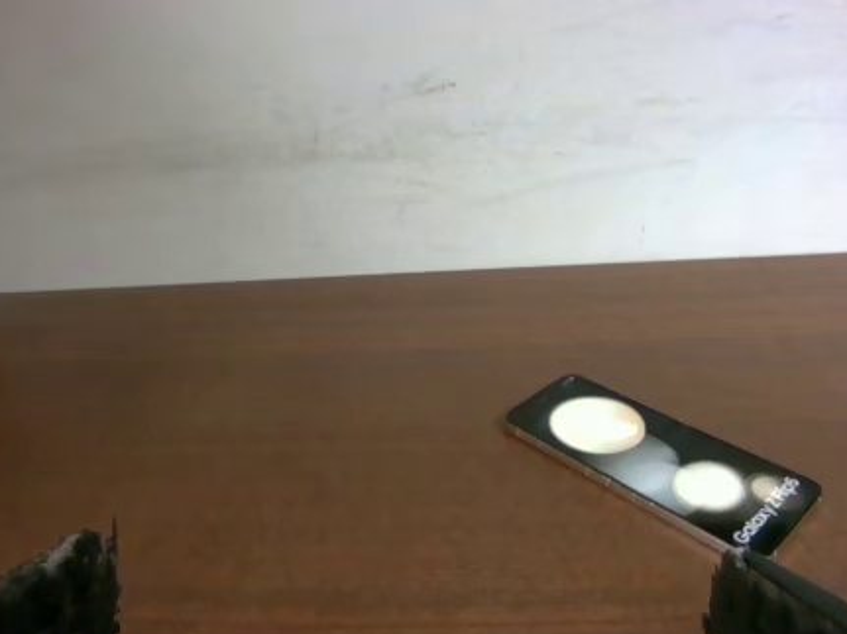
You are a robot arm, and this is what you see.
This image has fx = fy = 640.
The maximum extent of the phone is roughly 17.0 centimetres.
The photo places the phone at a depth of 33.4 centimetres.
